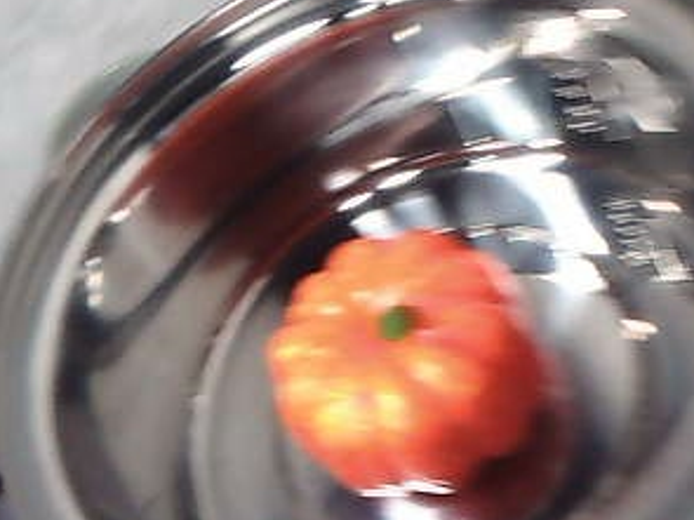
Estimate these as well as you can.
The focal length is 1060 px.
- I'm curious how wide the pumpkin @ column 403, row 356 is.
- 7.8 cm
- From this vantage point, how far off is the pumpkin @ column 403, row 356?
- 29.7 cm
